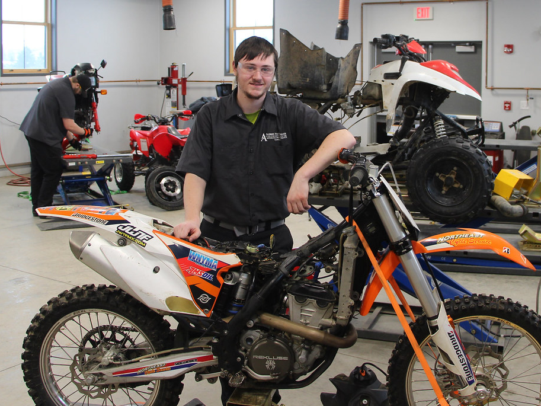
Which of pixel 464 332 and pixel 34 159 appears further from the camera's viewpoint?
pixel 34 159

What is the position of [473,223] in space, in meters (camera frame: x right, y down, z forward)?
(1.47, 0.15, 4.53)

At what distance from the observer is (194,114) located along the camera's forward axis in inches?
368

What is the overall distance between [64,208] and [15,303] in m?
2.16

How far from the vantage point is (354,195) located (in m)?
4.48

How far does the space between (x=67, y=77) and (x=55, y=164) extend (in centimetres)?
94

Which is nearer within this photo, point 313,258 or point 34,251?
point 313,258

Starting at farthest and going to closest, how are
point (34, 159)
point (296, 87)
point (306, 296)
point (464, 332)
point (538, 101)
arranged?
1. point (538, 101)
2. point (34, 159)
3. point (296, 87)
4. point (464, 332)
5. point (306, 296)

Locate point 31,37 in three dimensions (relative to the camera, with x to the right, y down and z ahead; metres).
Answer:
(-3.84, -2.67, 10.20)

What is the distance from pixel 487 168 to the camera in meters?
4.23

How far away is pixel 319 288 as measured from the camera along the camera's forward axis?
2.48m

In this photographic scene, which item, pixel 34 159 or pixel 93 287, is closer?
pixel 93 287

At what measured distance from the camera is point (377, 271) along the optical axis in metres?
2.36

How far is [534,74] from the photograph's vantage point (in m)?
9.13

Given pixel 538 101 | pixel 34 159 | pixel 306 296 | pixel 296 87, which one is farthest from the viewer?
pixel 538 101

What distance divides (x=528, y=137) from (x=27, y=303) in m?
7.03

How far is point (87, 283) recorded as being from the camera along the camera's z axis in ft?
15.9

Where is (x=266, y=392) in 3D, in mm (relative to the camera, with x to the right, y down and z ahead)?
(-17, 781, 2593)

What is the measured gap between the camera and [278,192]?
272 centimetres

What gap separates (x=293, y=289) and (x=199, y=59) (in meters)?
9.88

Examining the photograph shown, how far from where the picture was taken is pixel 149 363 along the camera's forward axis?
2565mm

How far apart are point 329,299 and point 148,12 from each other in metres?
10.5

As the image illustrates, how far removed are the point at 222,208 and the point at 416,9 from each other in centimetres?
807
